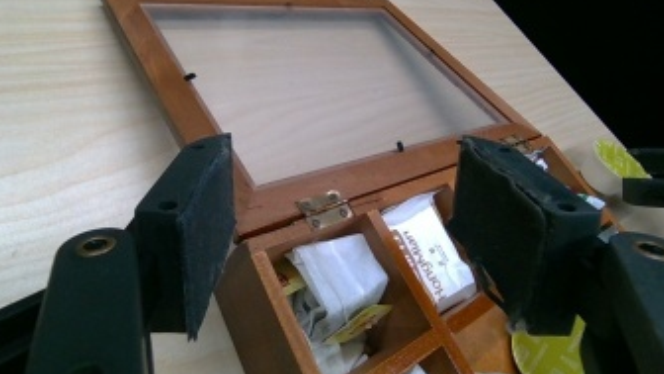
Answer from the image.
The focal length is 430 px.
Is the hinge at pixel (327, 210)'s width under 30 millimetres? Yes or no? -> Yes.
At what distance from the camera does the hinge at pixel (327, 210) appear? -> Approx. 19.1 centimetres.
